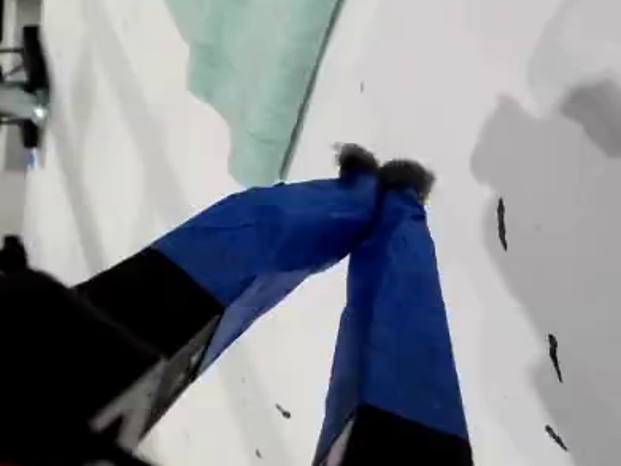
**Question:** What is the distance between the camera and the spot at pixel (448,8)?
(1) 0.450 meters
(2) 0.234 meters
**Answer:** (2) 0.234 meters

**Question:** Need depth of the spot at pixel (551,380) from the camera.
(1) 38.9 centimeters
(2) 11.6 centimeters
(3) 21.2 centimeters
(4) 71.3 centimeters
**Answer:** (3) 21.2 centimeters

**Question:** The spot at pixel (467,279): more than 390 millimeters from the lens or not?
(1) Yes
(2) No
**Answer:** (2) No

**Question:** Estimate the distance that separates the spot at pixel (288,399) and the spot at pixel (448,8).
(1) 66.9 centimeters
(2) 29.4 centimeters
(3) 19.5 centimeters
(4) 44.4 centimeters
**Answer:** (3) 19.5 centimeters

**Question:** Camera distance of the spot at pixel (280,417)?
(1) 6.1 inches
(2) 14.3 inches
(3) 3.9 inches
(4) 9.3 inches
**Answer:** (2) 14.3 inches

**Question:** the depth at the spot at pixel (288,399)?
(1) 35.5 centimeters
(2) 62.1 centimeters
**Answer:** (1) 35.5 centimeters

